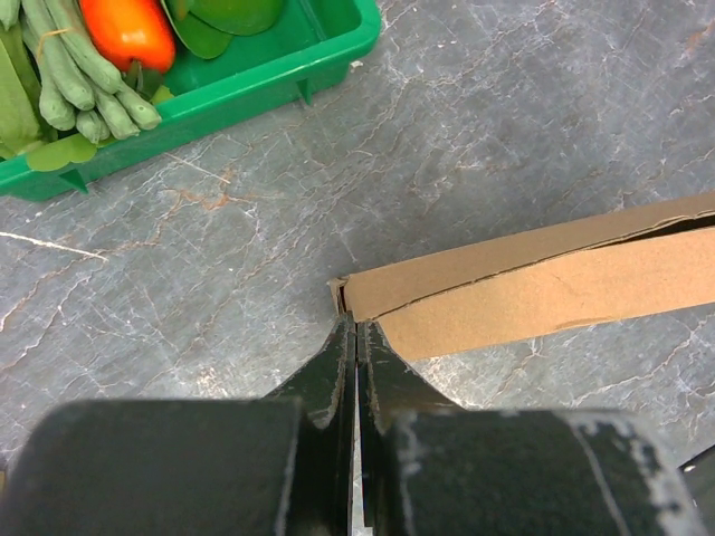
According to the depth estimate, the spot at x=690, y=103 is 34.0 centimetres from the camera.
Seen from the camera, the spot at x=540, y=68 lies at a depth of 32.7 centimetres.
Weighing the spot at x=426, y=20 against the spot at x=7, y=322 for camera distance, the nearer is the spot at x=7, y=322.
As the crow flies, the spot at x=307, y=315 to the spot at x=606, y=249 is 18.0 centimetres.
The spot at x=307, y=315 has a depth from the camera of 28.2 centimetres.
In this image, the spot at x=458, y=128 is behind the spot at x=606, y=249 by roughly 15.5 centimetres.
